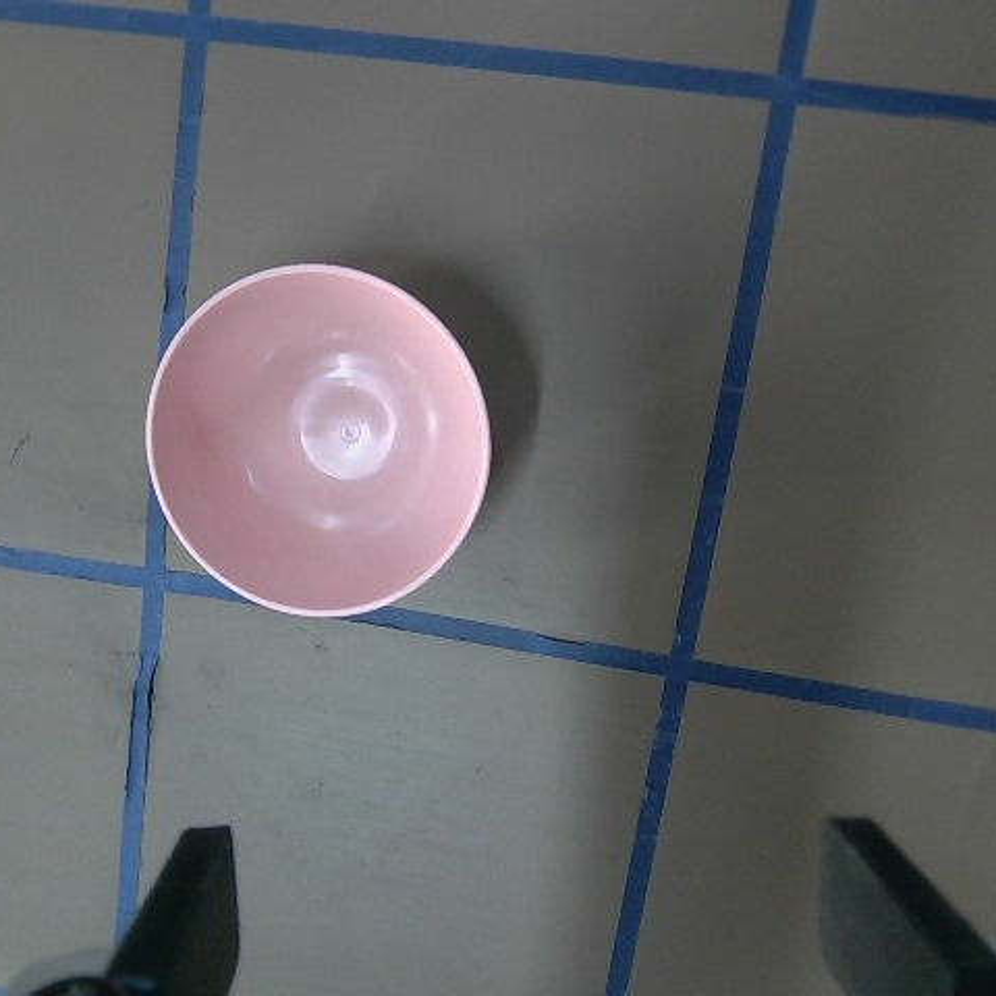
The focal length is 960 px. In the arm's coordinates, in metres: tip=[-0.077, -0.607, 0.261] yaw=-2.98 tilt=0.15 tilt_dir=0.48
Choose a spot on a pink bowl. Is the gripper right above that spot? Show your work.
Pink bowl: at (318, 434)
Going straight down, the gripper lands at: (560, 541)
Offset right in the image: about -0.105 m
Offset up in the image: about 0.047 m
Image right, in the arm's axes = (cos(yaw), sin(yaw)) = (cos(-2.98), sin(-2.98)) = (-0.987, -0.161)
Image up, in the arm's axes = (-sin(yaw), cos(yaw)) = (0.161, -0.987)
Move = offset right * image right + offset up * image up = -0.105 * (-0.987, -0.161) + 0.047 * (0.161, -0.987) = (0.111, -0.029) m
New position = tip + move = (-0.077, -0.607) + (0.111, -0.029) = (0.034, -0.636) m
Length of the move = sqrt(0.111^2 + (-0.029)^2) = 0.115 m
Lined up (within 0.02 m)? 0.115 >= 0.02, so no
